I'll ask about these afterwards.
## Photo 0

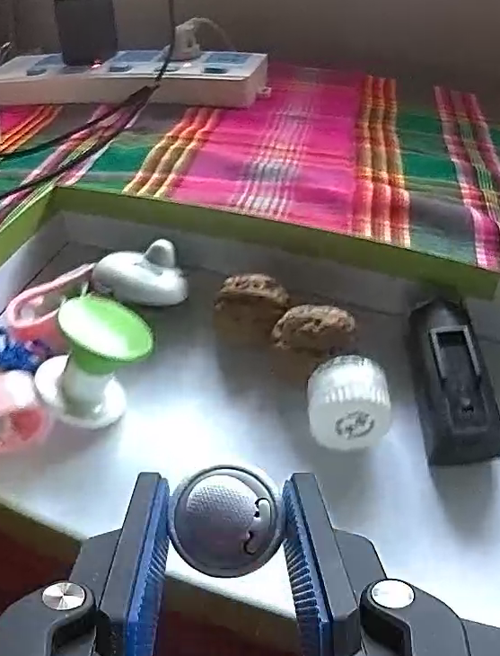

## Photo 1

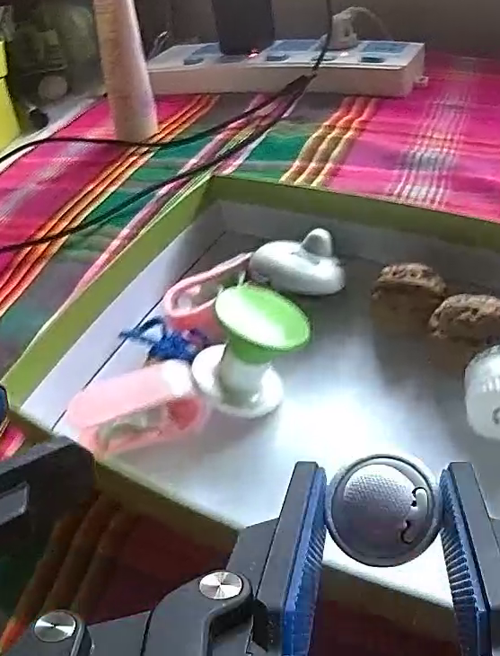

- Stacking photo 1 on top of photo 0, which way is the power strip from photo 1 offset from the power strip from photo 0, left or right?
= right
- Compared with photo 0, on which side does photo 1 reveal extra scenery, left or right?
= left
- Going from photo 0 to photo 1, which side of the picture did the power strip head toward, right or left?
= right
